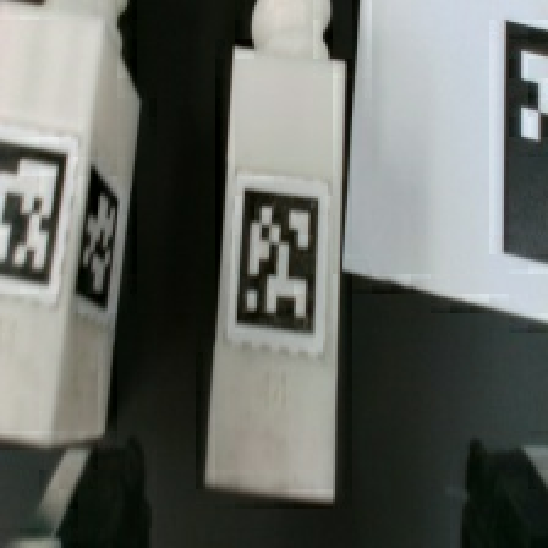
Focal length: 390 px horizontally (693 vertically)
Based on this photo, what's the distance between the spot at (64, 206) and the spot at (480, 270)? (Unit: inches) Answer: 4.9
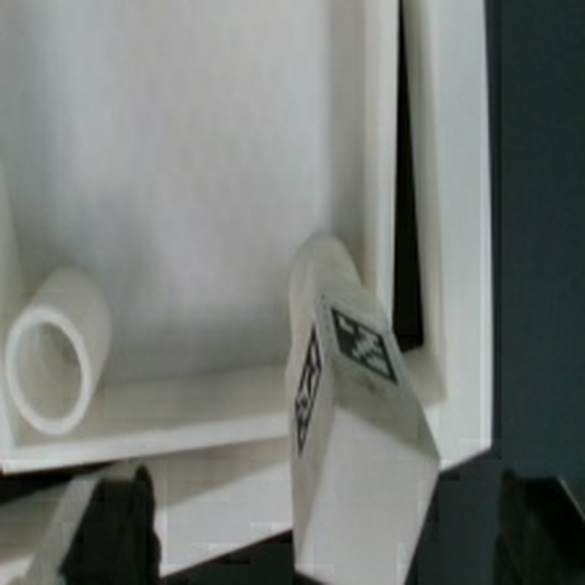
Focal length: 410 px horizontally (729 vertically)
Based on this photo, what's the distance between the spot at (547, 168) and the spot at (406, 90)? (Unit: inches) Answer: 2.9
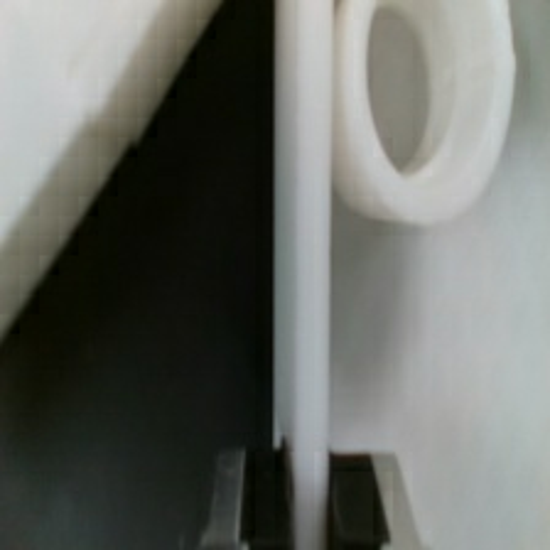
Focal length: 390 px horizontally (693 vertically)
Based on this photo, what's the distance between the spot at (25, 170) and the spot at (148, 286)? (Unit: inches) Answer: 1.6
